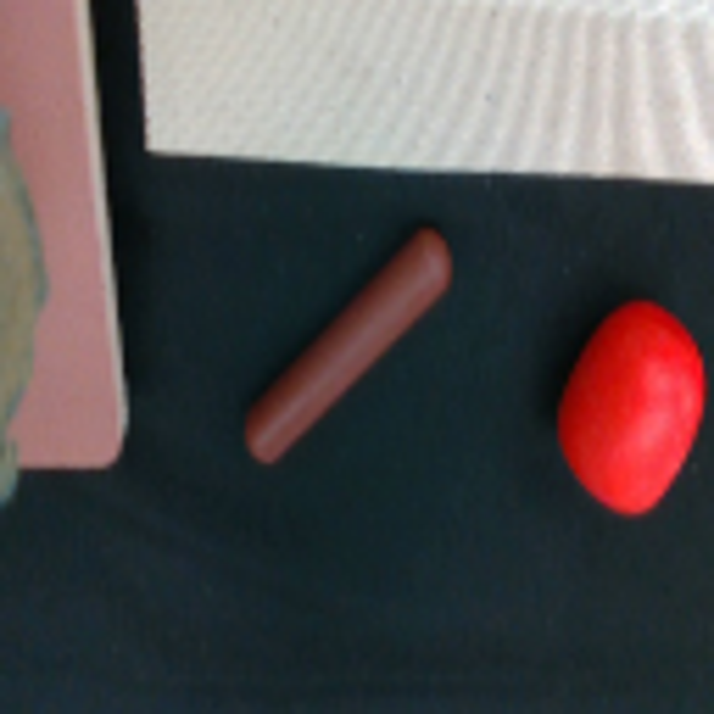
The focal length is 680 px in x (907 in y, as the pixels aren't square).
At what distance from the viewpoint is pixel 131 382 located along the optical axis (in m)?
0.294

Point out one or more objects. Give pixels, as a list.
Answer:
- sausage (348, 343)
- tomato (633, 409)

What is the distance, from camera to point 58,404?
24.1cm

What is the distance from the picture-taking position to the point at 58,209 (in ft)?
0.691

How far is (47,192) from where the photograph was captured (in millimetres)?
208
